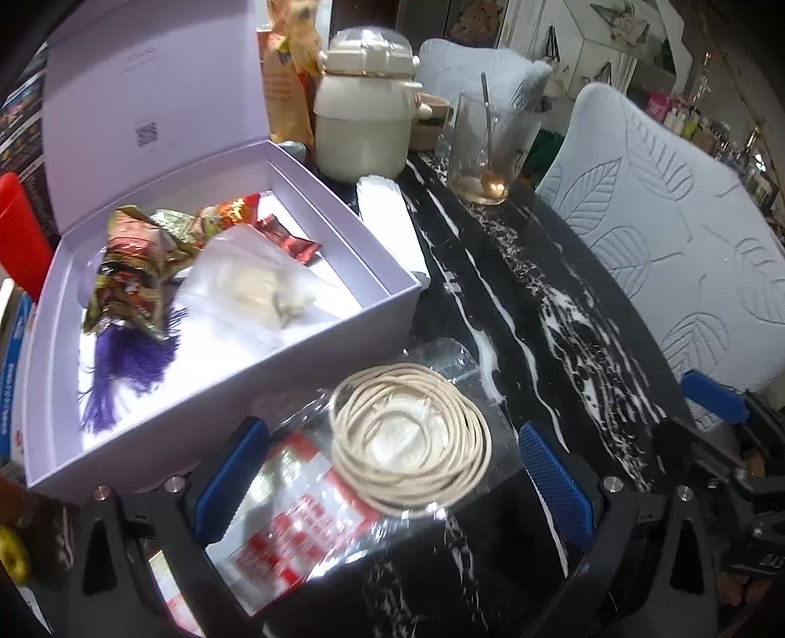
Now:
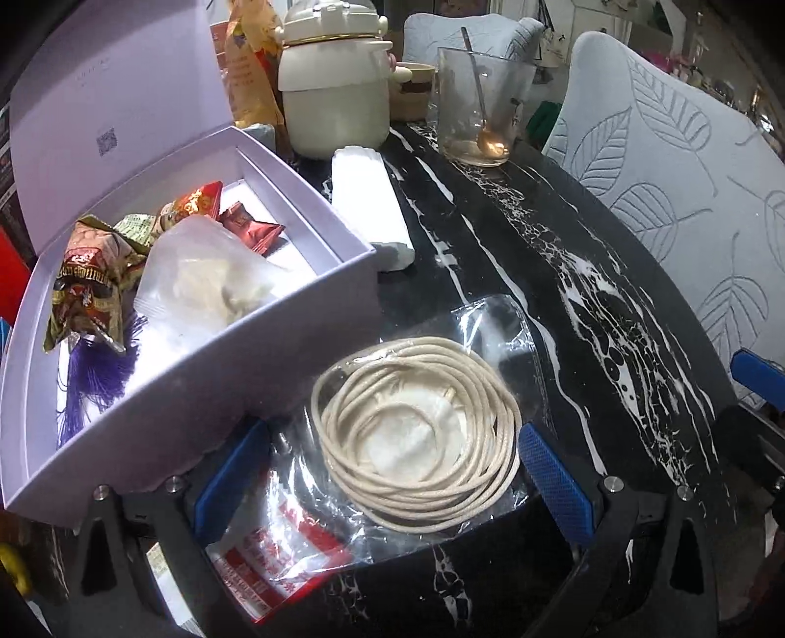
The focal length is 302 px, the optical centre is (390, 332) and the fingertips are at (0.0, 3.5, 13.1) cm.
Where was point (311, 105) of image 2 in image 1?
[344, 133]
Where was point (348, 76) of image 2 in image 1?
[381, 113]
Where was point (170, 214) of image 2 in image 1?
[213, 218]
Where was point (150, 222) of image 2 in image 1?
[185, 221]
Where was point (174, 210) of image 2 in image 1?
[217, 215]
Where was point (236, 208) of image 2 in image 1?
[270, 220]
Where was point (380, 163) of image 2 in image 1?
[399, 195]
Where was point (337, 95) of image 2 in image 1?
[369, 128]
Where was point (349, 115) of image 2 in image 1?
[376, 147]
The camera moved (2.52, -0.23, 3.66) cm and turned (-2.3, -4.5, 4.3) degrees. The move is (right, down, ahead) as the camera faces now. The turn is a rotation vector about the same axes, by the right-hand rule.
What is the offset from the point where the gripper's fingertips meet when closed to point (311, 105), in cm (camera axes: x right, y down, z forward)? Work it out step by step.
Match in image 1: (344, 133)
Lens distortion: too large to triangulate
Depth ≈ 18.4 cm
Right of the camera ≈ -6.3 cm
Down from the camera ≈ -18.1 cm
From the fingertips = (right, down, depth) - fingertips = (-6.3, -18.1, 18.4) - (0.0, 3.5, 13.1) = (-6.3, -21.6, 5.3) cm
Would the fingertips close on that exact spot? no
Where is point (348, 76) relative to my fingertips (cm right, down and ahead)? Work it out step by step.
Match in image 1: (381, 113)
Lens distortion: too large to triangulate
Depth ≈ 16.4 cm
Right of the camera ≈ -3.2 cm
Down from the camera ≈ -19.2 cm
From the fingertips = (right, down, depth) - fingertips = (-3.2, -19.2, 16.4) - (0.0, 3.5, 13.1) = (-3.2, -22.7, 3.3) cm
Would the fingertips close on that exact spot? no
